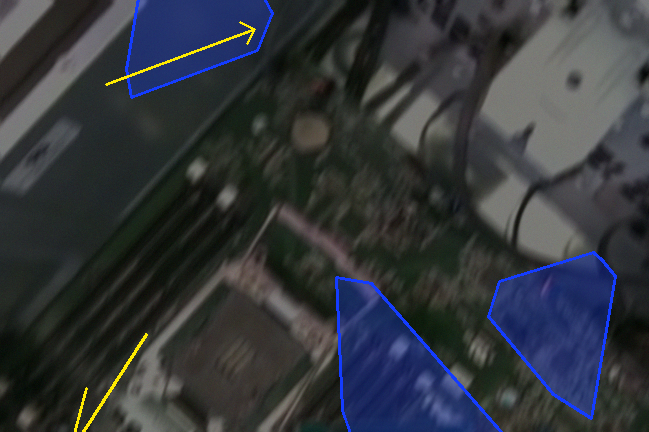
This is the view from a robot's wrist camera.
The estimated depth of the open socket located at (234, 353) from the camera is 31.4 centimetres.
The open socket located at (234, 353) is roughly 7.6 centimetres across.
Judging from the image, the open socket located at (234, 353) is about 12.0 centimetres long.
